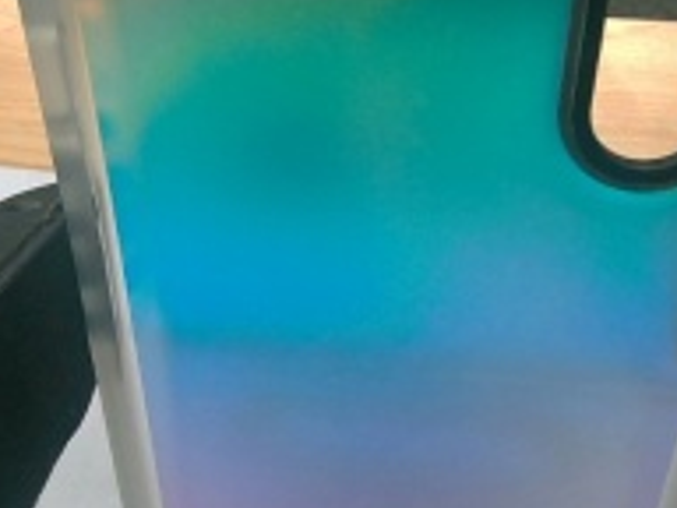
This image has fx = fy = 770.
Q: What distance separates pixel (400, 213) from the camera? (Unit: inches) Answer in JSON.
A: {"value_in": 3.1}
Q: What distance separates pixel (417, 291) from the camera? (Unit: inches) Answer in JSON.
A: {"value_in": 3.2}
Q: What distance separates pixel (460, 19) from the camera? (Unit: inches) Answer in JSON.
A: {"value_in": 2.7}
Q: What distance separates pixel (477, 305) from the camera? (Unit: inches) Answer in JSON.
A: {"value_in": 3.3}
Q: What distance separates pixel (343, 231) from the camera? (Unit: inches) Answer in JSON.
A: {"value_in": 3.1}
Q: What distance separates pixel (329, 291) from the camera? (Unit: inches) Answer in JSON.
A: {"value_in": 3.2}
